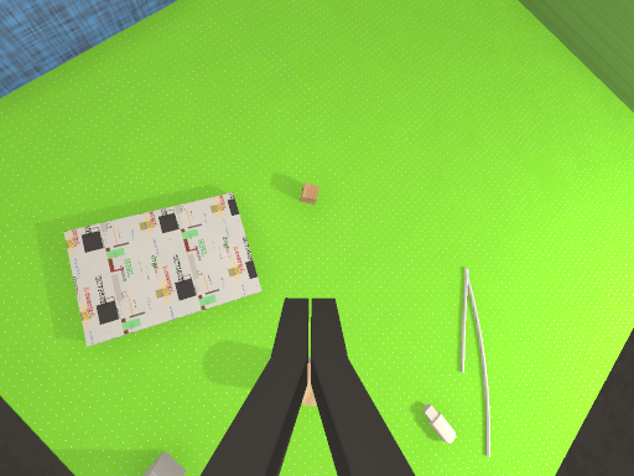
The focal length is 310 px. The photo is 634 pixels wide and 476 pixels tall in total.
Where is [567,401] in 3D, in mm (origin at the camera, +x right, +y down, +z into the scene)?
(403, 261, 498)

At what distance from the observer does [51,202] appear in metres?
0.418

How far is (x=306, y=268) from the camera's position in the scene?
0.464 metres

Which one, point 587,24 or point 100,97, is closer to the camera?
point 100,97

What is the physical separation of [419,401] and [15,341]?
534mm

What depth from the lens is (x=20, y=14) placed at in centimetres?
38.1

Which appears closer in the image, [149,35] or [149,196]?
[149,196]

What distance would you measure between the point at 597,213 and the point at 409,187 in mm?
387

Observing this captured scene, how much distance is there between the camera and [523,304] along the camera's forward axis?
20.49 inches

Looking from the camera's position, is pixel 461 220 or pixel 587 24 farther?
pixel 587 24

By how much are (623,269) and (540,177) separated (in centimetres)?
22.7

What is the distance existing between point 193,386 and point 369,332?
0.251 meters

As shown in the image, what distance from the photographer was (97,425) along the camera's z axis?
375 millimetres

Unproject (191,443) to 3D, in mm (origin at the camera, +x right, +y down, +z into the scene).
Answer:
(-158, 257, 389)

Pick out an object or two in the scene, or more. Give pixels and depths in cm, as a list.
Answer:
- plug (440, 424): 43.8 cm
- book (160, 267): 41.1 cm
- cube (310, 193): 46.7 cm

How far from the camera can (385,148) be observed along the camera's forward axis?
0.535 meters

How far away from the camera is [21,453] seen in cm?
102.4

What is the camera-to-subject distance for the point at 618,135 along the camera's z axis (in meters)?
0.649
